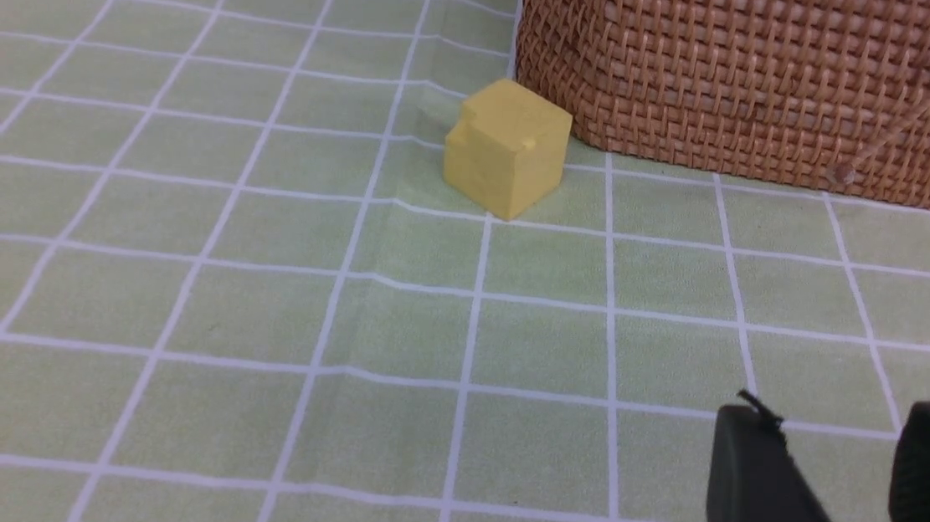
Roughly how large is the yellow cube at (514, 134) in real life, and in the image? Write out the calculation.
Real size ≈ 4.8 cm
Opposite edges: (476, 202), (538, 95)
Size in pixels = √((538 − 476)² + (202 − 95)²) = 124 px
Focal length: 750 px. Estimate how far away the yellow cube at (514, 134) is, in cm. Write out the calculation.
Depth = focal length × real size ÷ size in pixels = 750 × 4.8 ÷ 124 = 29.0 cm
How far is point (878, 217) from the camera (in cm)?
33.1
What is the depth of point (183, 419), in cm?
22.3
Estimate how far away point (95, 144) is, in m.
0.297
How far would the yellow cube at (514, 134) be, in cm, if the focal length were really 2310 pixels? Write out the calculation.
Depth = focal length × real size ÷ size in pixels = 2310 × 4.8 ÷ 124 = 89.4 cm
